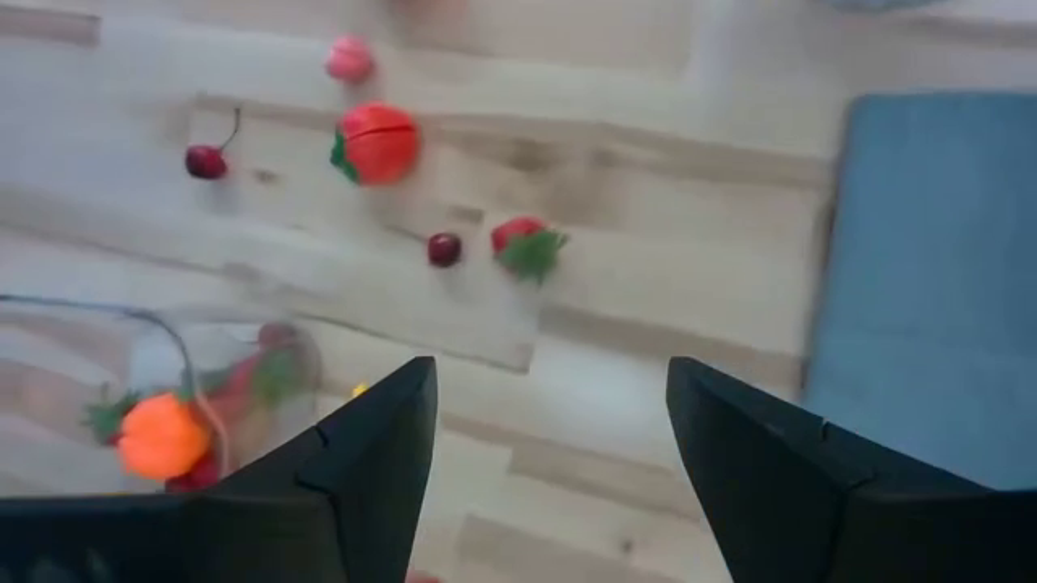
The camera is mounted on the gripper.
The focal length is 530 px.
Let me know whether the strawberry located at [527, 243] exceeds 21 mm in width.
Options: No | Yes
Yes
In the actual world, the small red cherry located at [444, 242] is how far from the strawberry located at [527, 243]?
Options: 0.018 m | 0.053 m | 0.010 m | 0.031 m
0.053 m
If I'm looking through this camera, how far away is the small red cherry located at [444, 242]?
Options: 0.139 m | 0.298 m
0.298 m
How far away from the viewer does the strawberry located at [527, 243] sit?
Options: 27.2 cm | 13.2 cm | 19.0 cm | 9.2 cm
27.2 cm
